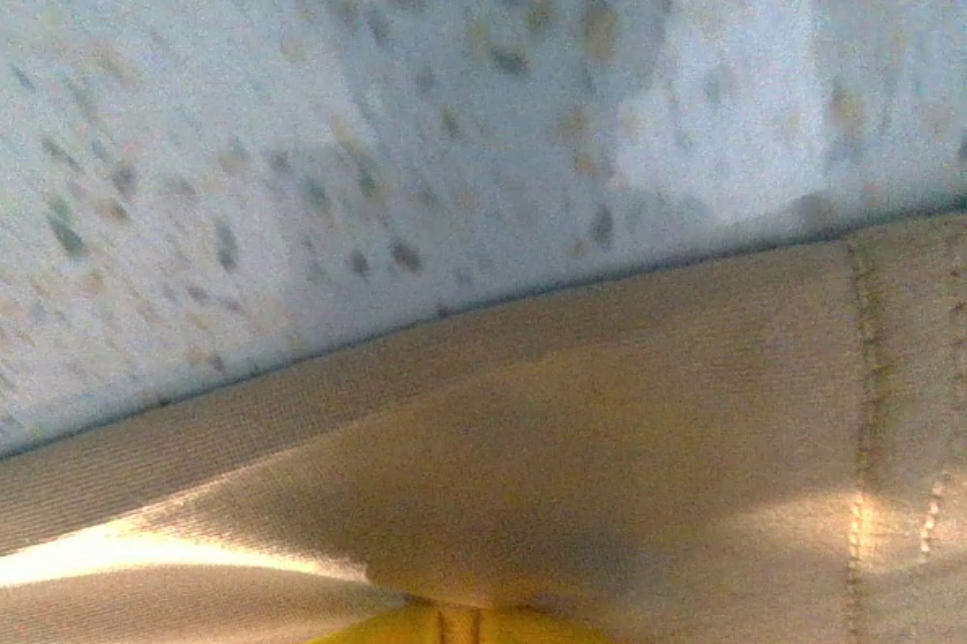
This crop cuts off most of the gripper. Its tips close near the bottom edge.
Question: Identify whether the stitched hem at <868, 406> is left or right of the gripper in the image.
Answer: That's right.

